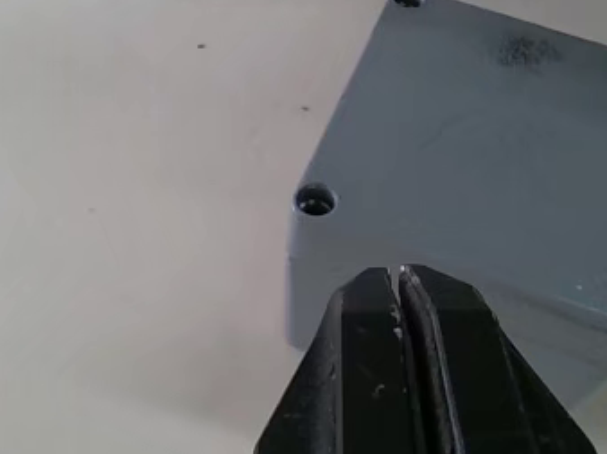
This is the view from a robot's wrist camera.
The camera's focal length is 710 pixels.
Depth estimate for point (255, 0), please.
25.7 centimeters or so.

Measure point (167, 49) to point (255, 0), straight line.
The distance is about 3.9 centimeters.

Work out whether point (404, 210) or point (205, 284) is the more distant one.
Looks like point (205, 284).

